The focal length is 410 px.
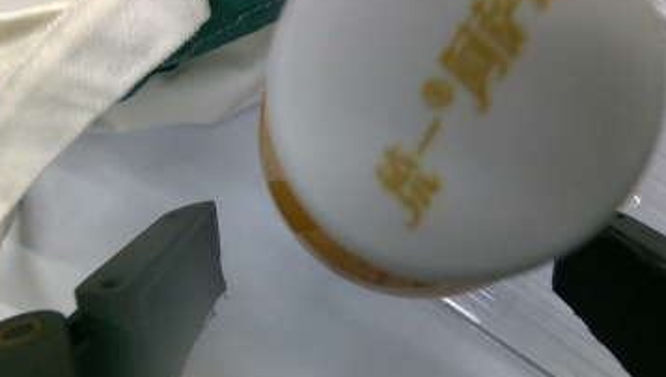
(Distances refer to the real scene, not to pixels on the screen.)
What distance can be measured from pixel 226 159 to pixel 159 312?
0.148 metres

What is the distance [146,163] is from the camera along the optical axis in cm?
21.8

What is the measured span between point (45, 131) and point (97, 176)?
0.318ft

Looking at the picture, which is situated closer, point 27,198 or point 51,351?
point 51,351

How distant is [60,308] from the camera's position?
9.06 inches

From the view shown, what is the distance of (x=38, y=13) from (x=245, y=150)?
9.6cm

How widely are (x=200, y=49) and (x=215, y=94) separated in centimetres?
3.7

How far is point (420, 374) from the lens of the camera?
20.4 centimetres

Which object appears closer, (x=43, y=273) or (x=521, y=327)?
(x=521, y=327)

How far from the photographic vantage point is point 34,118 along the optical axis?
12.7 centimetres

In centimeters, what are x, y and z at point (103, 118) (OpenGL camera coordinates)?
(-10.2, 3.1, -18.5)

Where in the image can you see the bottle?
[463,125]

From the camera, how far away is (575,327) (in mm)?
191

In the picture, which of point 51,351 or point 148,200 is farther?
point 148,200

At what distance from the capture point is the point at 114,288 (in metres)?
0.066

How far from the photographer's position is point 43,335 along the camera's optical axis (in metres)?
0.061

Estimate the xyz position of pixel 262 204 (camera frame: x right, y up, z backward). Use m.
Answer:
(-0.036, -0.008, -0.211)

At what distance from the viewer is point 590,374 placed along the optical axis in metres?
0.191
